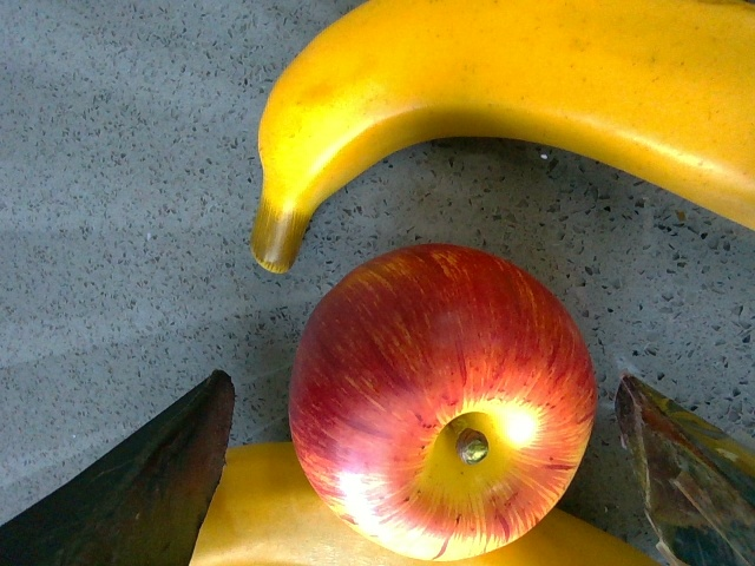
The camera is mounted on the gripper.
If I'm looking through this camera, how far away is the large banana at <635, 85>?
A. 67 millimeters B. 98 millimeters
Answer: B
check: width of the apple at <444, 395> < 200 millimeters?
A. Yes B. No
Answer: A
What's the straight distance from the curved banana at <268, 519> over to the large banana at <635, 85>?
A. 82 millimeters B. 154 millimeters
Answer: B
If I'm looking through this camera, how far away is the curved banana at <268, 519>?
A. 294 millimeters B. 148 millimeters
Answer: B
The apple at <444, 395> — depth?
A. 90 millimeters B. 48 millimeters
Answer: A
